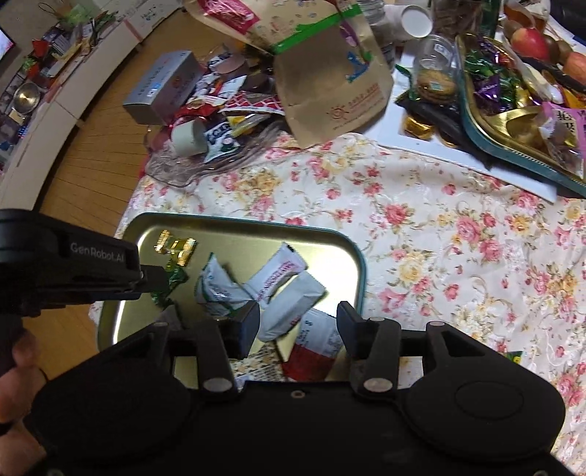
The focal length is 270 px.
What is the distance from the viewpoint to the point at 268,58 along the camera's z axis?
0.350 m

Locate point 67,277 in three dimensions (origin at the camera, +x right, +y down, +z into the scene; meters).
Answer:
(-0.082, 0.013, 0.070)

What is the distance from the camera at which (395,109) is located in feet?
0.927

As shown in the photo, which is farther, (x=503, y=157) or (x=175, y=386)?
(x=503, y=157)

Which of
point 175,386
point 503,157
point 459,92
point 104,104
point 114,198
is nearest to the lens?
point 175,386

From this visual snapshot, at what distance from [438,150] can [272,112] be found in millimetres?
188

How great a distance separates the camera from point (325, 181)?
11.10 inches

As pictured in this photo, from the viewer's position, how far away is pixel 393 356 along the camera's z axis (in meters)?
0.068

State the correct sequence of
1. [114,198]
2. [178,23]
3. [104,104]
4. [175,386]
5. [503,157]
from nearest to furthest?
[175,386] → [503,157] → [114,198] → [104,104] → [178,23]

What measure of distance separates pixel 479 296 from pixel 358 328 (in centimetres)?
19.6

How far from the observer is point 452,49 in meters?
0.253

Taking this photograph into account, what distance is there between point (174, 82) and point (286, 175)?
0.246 meters

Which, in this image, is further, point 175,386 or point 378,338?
point 378,338

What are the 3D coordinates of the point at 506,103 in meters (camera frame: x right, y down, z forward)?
(0.212, -0.141, 0.194)

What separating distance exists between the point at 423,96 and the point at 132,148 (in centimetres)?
105.5

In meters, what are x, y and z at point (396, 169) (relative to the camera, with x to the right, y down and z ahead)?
(0.096, -0.070, 0.253)

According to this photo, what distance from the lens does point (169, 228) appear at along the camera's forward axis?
1.053 feet

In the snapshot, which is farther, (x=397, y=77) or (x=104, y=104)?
(x=104, y=104)

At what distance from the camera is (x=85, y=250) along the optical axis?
7.9 cm

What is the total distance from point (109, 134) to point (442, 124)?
137.6cm

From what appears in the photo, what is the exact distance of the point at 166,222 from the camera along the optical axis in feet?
1.054

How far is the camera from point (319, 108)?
266mm

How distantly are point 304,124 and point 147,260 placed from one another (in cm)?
25.7
